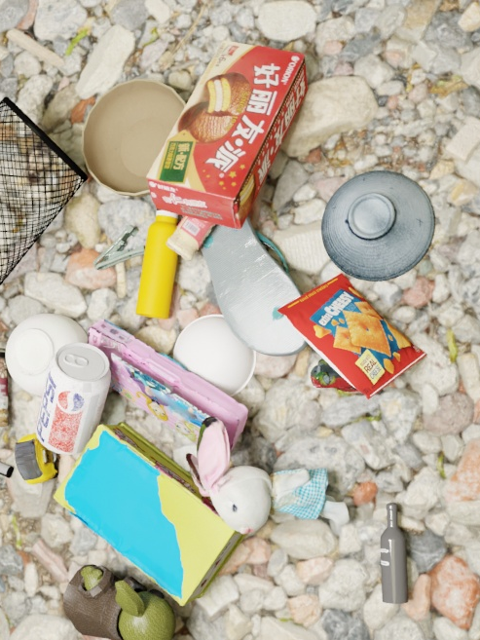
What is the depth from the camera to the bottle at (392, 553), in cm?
103.9
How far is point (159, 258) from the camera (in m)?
1.124
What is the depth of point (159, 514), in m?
1.069
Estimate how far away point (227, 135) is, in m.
1.044
